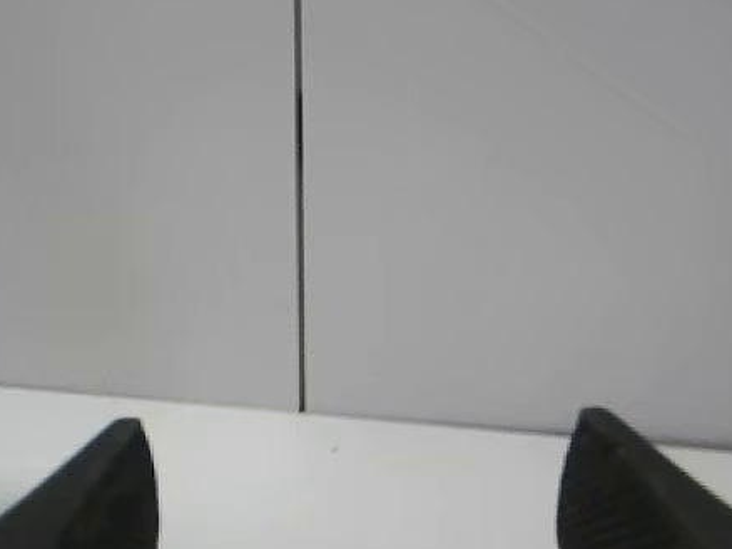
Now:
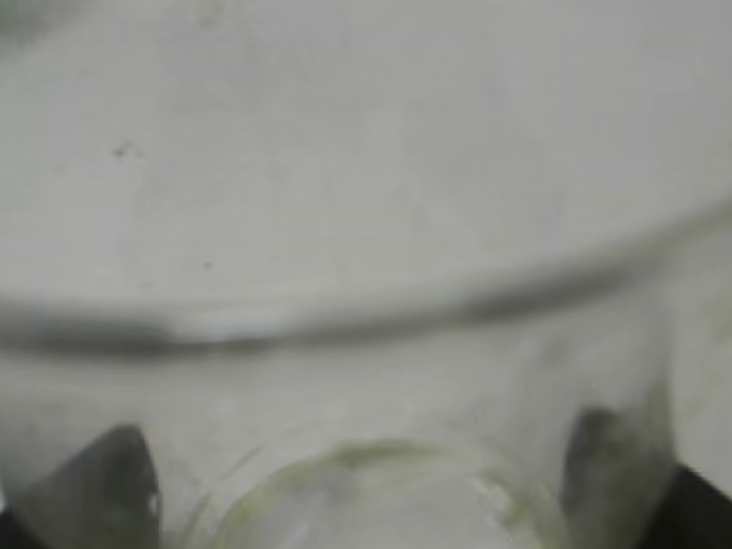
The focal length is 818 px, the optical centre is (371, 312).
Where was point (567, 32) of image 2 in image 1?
[288, 510]
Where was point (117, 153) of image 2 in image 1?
out of view
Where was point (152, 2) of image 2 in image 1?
hidden
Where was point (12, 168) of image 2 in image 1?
out of view
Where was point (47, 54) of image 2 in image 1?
out of view
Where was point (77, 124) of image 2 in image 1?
out of view
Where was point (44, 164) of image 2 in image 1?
out of view
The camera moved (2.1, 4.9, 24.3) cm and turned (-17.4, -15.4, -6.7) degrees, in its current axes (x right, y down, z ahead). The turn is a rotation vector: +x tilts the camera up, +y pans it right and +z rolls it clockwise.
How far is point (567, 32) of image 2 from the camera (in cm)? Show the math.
Match in image 1: (288, 510)
Lens distortion: small
Corrected for the turn = (288, 510) rotated by (17.4, 15.4, 6.7) degrees = (502, 259)
Parallax in y = 259 − 32 = 227 px
Pixels from centre = 259 − 312 = -53 px
Depth = (focal length × move down − pixels from centre × move ahead) / parallax = (818 × 4.9 − (-53) × 24.3) / 227 = (4008.2 − (-1287.9)) / 227 = 5296.1 / 227 = 23.3 cm
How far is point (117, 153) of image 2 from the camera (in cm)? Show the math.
Match in image 1: out of view, so can't triangulate
Depth ≈ 20.0 cm
